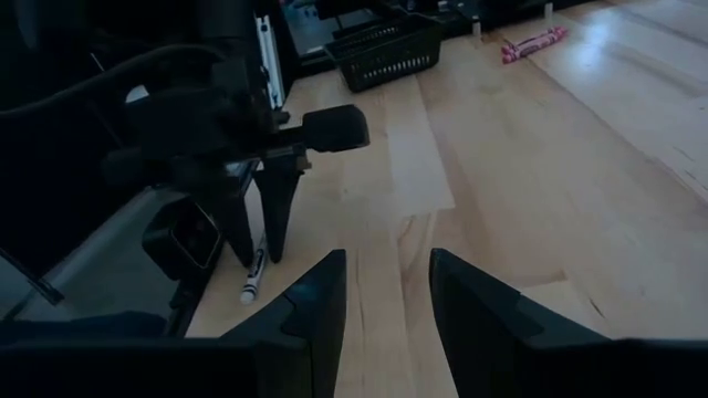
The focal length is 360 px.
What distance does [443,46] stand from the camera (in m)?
0.551

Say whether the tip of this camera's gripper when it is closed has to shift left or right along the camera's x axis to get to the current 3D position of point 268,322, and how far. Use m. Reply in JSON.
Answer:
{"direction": "left", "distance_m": 0.026}

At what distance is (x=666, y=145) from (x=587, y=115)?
0.068 metres

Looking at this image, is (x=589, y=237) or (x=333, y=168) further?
(x=333, y=168)

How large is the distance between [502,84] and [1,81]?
2307 mm

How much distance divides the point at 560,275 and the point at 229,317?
20.6cm

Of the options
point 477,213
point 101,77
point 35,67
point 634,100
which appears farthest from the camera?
point 35,67

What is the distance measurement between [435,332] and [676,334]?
4.25 inches

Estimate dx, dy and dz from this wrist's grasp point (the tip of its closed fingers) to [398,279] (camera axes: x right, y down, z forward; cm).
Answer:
(1.6, 3.1, 11.9)

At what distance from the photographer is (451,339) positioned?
0.287ft

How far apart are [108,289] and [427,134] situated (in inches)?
71.87

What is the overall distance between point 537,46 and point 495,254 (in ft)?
1.146

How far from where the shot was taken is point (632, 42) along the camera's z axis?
0.397 metres

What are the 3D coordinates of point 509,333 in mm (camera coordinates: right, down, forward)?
(26, 23, 61)

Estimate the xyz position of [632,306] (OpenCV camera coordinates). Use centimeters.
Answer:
(13.6, 5.2, 17.6)

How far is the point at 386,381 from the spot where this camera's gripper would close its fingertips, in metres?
0.100

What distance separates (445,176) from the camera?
0.298 m

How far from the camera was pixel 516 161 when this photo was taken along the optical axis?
0.945ft

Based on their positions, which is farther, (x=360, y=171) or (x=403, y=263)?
(x=360, y=171)

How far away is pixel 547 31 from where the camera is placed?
47.2cm

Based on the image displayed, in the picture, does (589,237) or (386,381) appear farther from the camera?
(589,237)

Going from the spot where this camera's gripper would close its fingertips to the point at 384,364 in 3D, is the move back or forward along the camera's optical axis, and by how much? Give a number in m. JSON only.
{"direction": "forward", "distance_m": 0.077}

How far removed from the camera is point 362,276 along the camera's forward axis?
238 mm

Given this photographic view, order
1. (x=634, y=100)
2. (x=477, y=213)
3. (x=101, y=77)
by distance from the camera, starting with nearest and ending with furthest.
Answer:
(x=101, y=77), (x=477, y=213), (x=634, y=100)

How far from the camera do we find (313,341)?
60 mm

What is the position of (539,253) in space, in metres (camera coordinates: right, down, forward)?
(0.109, 0.031, 0.215)

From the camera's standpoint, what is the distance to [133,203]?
88.83 inches
